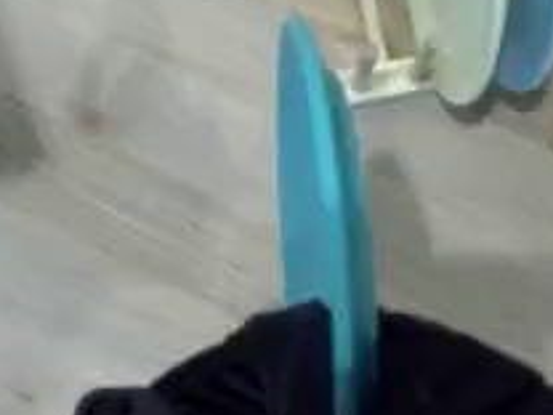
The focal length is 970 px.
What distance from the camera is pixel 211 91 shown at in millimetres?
456

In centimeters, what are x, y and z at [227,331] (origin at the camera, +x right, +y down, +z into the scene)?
(-2.2, 5.7, 44.8)

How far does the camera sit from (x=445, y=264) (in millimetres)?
447

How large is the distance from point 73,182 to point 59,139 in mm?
21

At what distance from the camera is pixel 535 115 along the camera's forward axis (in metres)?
0.450

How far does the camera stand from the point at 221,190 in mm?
453

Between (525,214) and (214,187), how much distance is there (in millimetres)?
145

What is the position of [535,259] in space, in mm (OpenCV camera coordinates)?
(121, 24, 446)

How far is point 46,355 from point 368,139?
178mm

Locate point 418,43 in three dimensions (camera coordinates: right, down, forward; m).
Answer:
(0.065, -0.075, 0.446)

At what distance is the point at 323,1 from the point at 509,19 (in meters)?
0.104

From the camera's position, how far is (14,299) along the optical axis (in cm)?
45.2

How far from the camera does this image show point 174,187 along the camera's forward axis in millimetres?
453

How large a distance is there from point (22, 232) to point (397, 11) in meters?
0.201

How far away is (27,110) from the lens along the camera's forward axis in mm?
458

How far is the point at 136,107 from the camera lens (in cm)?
45.7

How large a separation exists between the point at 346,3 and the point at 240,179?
96 mm

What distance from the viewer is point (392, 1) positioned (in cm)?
45.6
